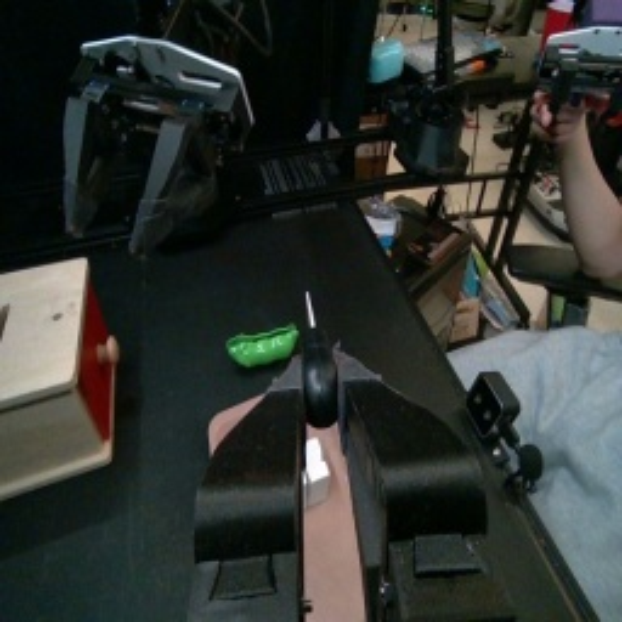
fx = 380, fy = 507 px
From where the picture was taken, the spot at pixel 224,358 is about 48.9 centimetres away.
Straight-line distance, the spot at pixel 224,358 to the spot at pixel 256,504: 43.1 centimetres.
Of the spot at pixel 256,504 and the spot at pixel 275,249, the camera is closer to the spot at pixel 256,504.
The camera is separated from the spot at pixel 574,455 by 52.7 centimetres.
